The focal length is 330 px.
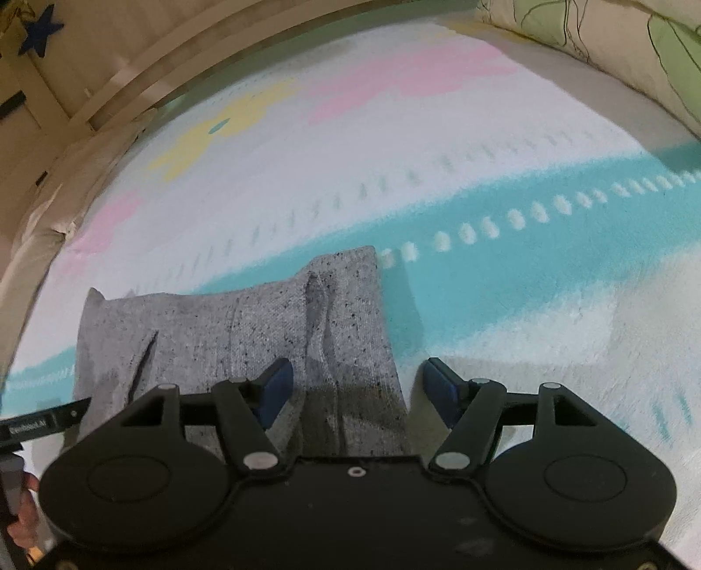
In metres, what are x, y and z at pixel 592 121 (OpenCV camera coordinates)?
(0.212, -0.156, 0.210)

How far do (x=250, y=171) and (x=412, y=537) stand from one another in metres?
0.354

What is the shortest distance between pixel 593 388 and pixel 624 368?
0.065ft

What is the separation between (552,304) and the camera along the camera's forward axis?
0.144m

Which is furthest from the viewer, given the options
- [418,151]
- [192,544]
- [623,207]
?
[418,151]

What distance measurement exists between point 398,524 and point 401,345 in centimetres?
11.9

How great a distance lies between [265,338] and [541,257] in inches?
6.04

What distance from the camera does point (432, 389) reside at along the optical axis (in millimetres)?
118

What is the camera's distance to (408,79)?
1.129 feet

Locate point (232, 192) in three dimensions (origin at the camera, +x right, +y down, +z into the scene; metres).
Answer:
(-0.134, -0.104, 0.311)

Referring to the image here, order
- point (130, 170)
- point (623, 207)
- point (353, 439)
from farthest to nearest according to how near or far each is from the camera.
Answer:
point (130, 170) > point (623, 207) > point (353, 439)

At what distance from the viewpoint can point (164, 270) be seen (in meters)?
0.281

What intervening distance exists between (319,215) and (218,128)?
0.382 m

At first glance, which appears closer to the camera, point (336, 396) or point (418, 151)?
point (336, 396)

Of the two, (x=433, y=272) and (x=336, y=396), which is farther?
(x=433, y=272)

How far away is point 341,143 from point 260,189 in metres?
0.089

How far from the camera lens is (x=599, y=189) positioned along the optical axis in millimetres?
172

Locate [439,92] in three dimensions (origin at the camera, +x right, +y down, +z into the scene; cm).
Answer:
(8.6, -22.0, 30.3)

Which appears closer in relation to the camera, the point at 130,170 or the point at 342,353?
the point at 342,353

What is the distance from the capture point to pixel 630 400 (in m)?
0.103

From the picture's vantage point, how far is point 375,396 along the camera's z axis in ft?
0.428

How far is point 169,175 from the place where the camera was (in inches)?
16.96

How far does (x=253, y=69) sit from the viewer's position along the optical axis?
0.696 metres
